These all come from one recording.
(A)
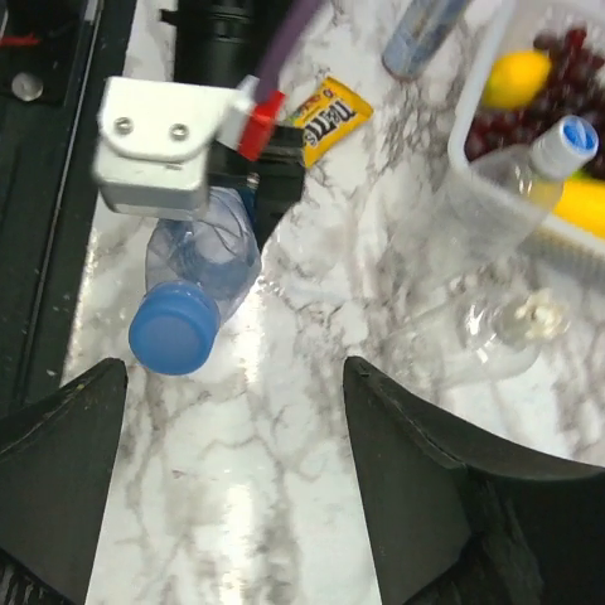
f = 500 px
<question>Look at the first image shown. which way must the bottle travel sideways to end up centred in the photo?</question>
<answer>right</answer>
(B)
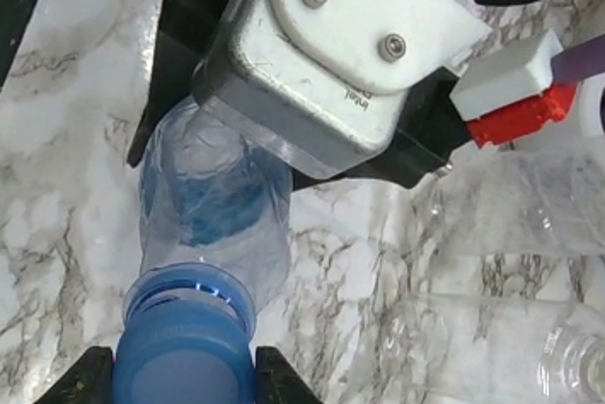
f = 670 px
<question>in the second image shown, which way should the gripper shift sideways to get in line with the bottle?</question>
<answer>right</answer>
